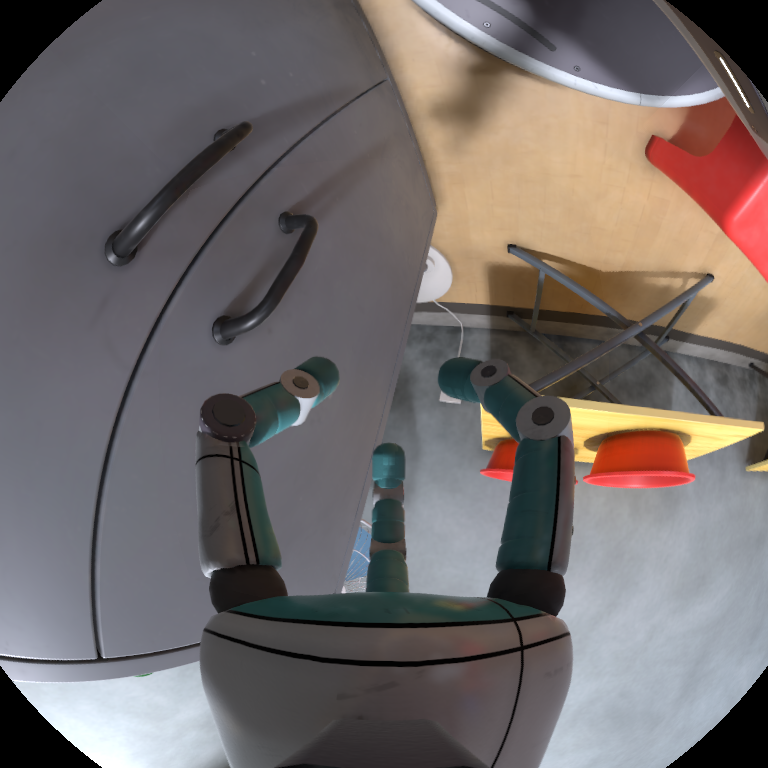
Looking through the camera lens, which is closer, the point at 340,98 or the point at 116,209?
the point at 116,209

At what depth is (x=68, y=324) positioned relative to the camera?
76 mm

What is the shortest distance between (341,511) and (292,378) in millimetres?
317

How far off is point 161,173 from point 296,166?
13.5 cm

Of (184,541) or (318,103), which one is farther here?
(318,103)

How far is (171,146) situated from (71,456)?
0.186m

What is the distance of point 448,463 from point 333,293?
83.1 centimetres

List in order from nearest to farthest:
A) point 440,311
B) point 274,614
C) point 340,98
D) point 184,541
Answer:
point 274,614 → point 184,541 → point 340,98 → point 440,311

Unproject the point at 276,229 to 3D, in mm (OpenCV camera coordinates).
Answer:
(-88, -127, 201)

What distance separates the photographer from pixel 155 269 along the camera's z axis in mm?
119

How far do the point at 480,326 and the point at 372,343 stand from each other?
87.1 cm

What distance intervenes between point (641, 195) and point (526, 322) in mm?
669

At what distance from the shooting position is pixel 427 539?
34.98 inches

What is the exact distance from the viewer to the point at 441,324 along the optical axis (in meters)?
1.199

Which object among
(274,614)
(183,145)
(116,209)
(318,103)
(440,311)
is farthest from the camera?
(440,311)

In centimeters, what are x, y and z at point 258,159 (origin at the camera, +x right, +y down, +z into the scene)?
(-9.9, -17.7, 16.2)

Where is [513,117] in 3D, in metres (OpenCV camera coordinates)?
(0.263, -0.541, 0.360)

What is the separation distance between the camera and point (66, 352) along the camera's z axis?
0.077 m

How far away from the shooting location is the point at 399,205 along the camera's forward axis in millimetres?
417

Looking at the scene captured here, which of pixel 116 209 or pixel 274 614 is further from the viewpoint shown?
pixel 116 209

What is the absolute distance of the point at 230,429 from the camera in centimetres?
6.1

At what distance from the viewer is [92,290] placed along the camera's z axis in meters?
0.085

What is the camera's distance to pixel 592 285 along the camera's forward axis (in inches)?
27.89
